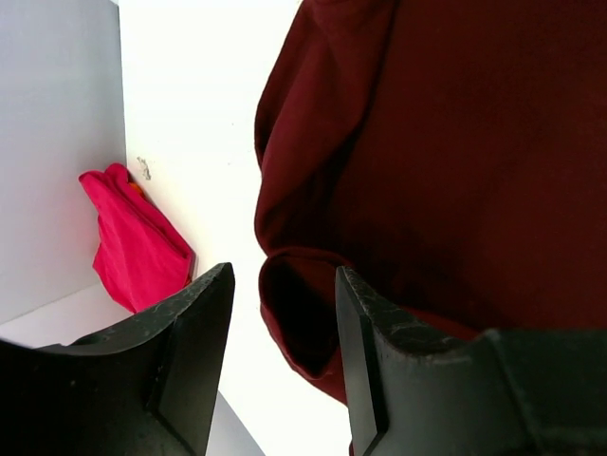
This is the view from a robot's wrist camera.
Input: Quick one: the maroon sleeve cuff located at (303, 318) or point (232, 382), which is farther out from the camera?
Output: point (232, 382)
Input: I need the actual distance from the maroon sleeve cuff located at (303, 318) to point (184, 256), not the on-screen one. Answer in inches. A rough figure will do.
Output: approx. 10 in
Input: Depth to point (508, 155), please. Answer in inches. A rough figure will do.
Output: approx. 6 in
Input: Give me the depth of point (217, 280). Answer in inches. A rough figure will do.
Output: approx. 5 in
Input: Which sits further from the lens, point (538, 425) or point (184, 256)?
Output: point (184, 256)
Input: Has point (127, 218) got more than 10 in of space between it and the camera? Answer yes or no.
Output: yes
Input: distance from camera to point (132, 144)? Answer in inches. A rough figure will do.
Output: approx. 18 in
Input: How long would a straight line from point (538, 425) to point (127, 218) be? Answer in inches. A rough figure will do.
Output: approx. 19 in
